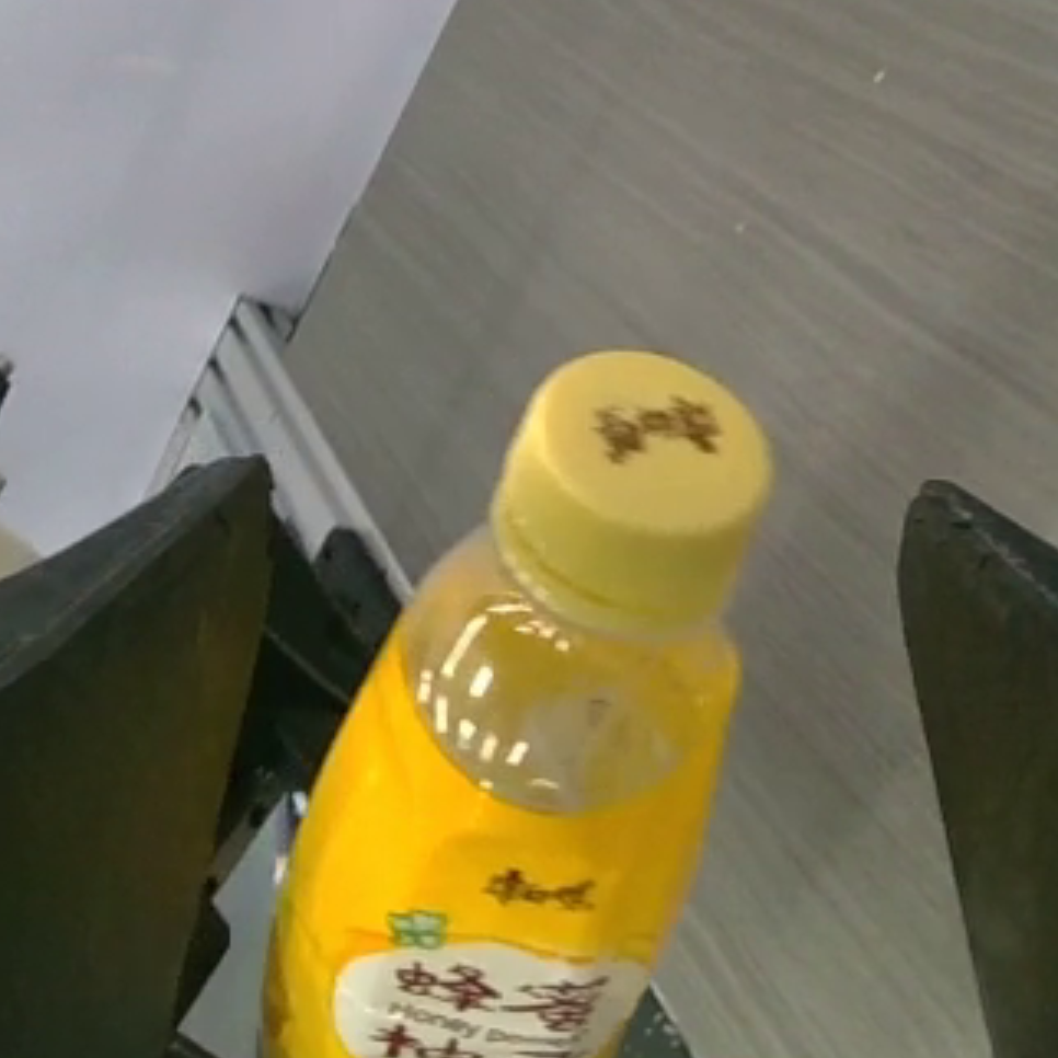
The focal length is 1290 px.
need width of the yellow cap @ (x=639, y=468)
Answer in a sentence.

My estimate is 3.0 cm.

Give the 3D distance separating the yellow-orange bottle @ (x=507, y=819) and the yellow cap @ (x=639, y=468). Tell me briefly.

Best guess: 5.2 cm.

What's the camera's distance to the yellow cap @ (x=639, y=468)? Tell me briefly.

Roughly 15.3 cm from the viewpoint.

